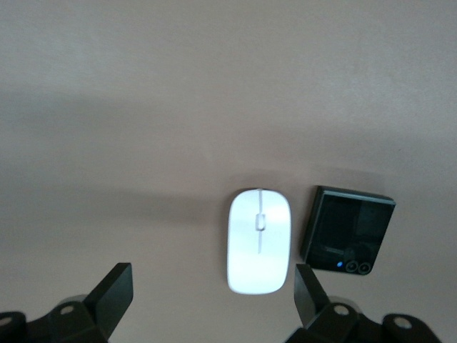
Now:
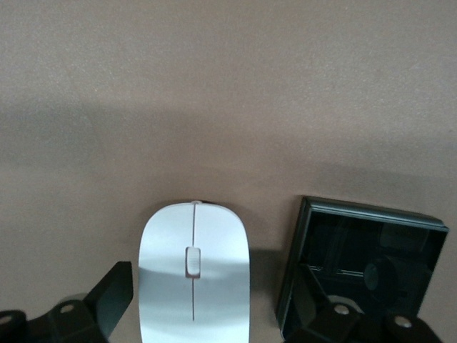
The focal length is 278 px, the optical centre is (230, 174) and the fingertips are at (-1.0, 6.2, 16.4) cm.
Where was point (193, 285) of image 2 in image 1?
[260, 234]
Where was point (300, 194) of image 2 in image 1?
[316, 184]
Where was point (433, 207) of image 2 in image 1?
[389, 192]
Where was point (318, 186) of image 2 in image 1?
[327, 180]
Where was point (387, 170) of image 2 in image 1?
[365, 170]
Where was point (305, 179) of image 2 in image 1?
[319, 176]
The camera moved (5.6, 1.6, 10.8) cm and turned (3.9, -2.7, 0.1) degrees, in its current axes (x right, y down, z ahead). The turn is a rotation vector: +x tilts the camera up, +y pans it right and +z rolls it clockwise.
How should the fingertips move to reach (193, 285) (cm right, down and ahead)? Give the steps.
In image 1: (260, 234)
Lens distortion: small
With the camera's turn undone = (260, 234) rotated by (-3.9, 2.7, -0.1) degrees = (274, 255)
Parallax in x = 274 - 193 = 81 px
Pixels from centre = 274 - 230 = 44 px
Depth = (focal length · move right - pixels from centre · move ahead) / parallax = (278 · 5.6 - 44 · 10.8) / 81 = (1556.8 - 475.2) / 81 = 1081.6 / 81 = 13.4 cm
Right of the camera = (x - centre x) · depth / focal length = (193 - 230) · 13.4 / 278 = -1.8 cm
Down from the camera = (y - centre y) · depth / focal length = (285 - 174) · 13.4 / 278 = 5.4 cm
From the fingertips = (right, down, depth) - fingertips = (-1.8, 5.4, 13.4) - (-1.0, 6.2, 16.4) = (-0.8, -0.8, -3.0) cm
Between the fingers? maybe
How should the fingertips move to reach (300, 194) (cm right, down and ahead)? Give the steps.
In image 1: (316, 184)
Lens distortion: small
With the camera's turn undone = (316, 184) rotated by (-3.9, 2.7, -0.1) degrees = (331, 203)
Parallax in x = 331 - 300 = 31 px
Pixels from centre = 331 - 230 = 101 px
Depth = (focal length · move right - pixels from centre · move ahead) / parallax = (278 · 5.6 - 101 · 10.8) / 31 = (1556.8 - 1090.8) / 31 = 466 / 31 = 15.0 cm
Right of the camera = (x - centre x) · depth / focal length = (300 - 230) · 15.0 / 278 = 3.8 cm
Down from the camera = (y - centre y) · depth / focal length = (194 - 174) · 15.0 / 278 = 1.1 cm
From the fingertips = (right, down, depth) - fingertips = (3.8, 1.1, 15.0) - (-1.0, 6.2, 16.4) = (4.8, -5.1, -1.4) cm
Between the fingers? no
